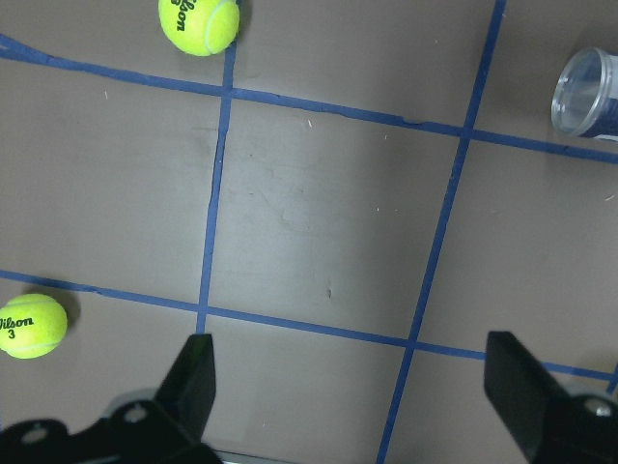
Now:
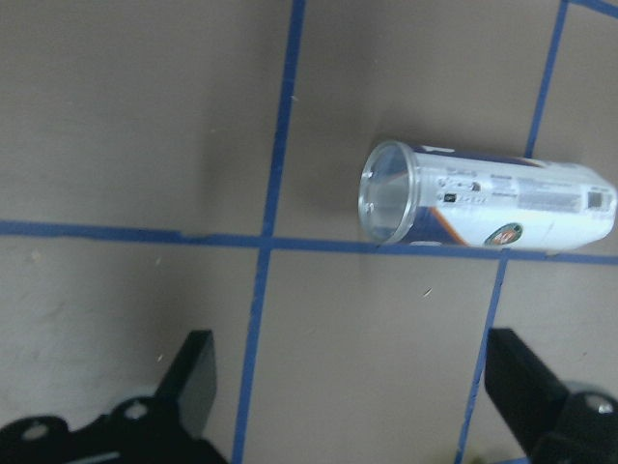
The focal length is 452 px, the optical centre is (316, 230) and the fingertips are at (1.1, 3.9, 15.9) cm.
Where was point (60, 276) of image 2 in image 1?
[322, 139]
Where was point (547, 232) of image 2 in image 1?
out of view
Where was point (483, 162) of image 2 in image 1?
out of view
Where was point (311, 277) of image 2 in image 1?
[501, 167]
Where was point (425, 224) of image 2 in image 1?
[610, 118]
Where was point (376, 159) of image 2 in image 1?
[573, 66]
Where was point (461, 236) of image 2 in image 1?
out of view
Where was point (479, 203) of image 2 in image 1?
out of view
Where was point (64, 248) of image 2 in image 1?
[326, 120]
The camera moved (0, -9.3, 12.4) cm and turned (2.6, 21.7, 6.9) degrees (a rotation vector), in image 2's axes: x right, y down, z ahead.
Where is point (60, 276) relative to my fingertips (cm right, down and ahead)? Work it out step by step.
Same point in image 1: (322, 139)
Lens distortion: small
Corrected for the turn = (322, 139) rotated by (-2.6, -21.7, -6.9) degrees = (133, 165)
Shift in y = 165 − 276 = -111 px
Pixels from centre = 165 − 230 = -65 px
Depth = (focal length × move down − pixels from centre × move ahead) / shift = (452 × (-9.3) − (-65) × 12.4) / (-111) = (-4203.6 − (-806)) / (-111) = -3397.6 / (-111) = 30.6 cm
Right of the camera ≈ -17.5 cm
Down from the camera ≈ 3.2 cm
Offset = (right, down, depth) − fingertips = (-17.5, 3.2, 30.6) − (1.1, 3.9, 15.9) = (-18.6, -0.7, 14.7) cm
Between the fingers? no
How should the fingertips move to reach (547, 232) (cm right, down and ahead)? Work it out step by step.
Same point in image 1: out of view, so can't triangulate
Depth by eye ≈ 35.9 cm
Right of the camera = (x − centre x) × depth / focal length = (547 − 316) × 35.9 / 452 = 18.3 cm
Down from the camera = (y − centre y) × depth / focal length = (232 − 230) × 35.9 / 452 = 0.2 cm
Offset = (right, down, depth) − fingertips = (18.3, 0.2, 35.9) − (1.1, 3.9, 15.9) = (17.2, -3.7, 20.0) cm
Between the fingers? no
